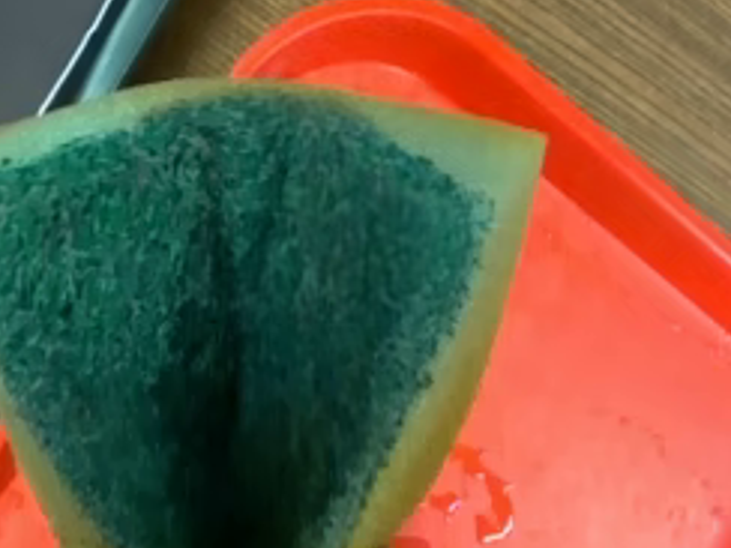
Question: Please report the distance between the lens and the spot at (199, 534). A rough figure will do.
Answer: 8 cm

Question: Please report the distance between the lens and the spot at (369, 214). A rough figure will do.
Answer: 9 cm

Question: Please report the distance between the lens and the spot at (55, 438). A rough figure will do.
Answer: 8 cm

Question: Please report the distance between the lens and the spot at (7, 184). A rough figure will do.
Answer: 8 cm

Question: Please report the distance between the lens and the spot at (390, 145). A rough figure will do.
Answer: 9 cm

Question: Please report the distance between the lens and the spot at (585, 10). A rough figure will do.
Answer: 27 cm

